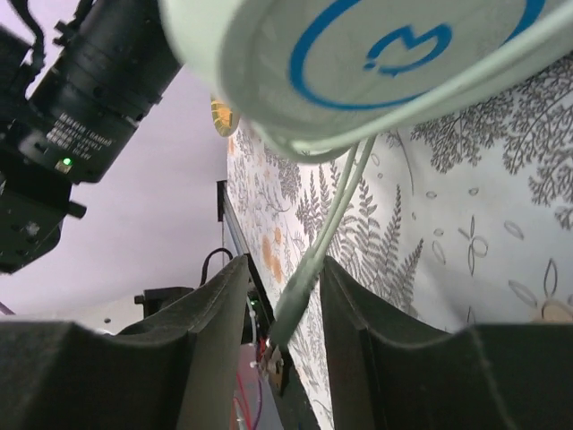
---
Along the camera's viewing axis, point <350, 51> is 82 millimetres out.
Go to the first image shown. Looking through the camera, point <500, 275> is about 116 millimetres away.
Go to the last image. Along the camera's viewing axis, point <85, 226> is 650 millimetres out.
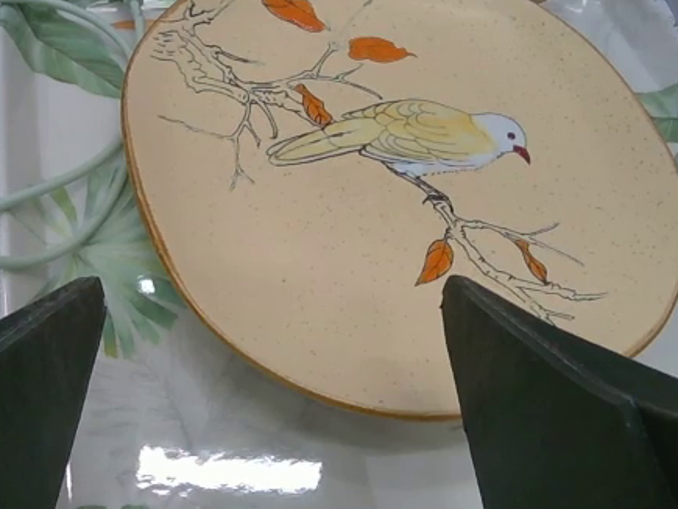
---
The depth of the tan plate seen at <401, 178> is 231 millimetres.
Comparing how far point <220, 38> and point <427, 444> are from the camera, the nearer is point <427, 444>.
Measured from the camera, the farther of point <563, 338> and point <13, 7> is point <13, 7>.
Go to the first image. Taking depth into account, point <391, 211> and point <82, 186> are 601 millimetres apart.
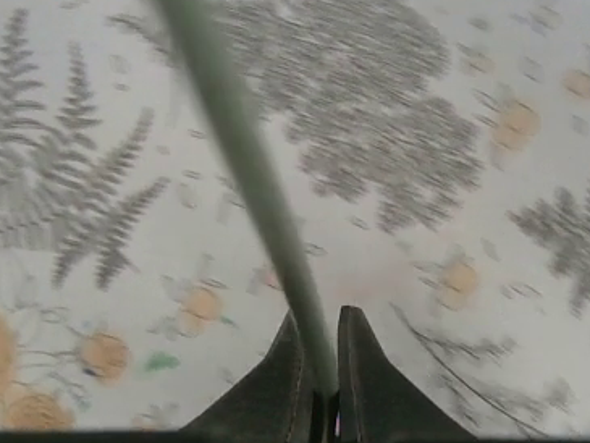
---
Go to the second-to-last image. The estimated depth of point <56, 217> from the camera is 203 millimetres.
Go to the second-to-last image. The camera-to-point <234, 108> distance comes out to 226 millimetres.
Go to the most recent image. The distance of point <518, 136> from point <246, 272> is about 109 millimetres.
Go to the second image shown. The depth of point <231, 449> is 182 millimetres.
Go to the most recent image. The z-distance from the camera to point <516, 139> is 220 millimetres.
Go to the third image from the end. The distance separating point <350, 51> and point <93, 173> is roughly 195 millimetres.
